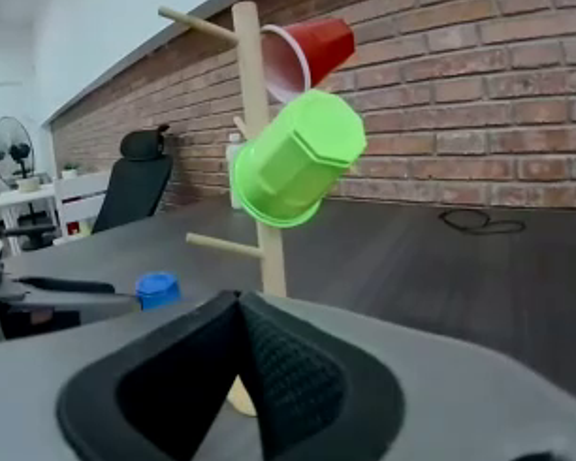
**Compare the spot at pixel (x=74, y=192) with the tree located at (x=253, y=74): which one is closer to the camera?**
Looks like the tree located at (x=253, y=74).

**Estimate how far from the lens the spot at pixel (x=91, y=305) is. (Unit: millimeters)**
Roughly 179 millimeters.

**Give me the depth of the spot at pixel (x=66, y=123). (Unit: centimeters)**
That's 245.1 centimeters.

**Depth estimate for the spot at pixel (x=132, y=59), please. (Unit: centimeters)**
About 114.4 centimeters from the camera.

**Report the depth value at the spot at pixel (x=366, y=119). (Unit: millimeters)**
711 millimeters from the camera.

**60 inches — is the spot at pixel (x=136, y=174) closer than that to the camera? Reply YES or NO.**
YES

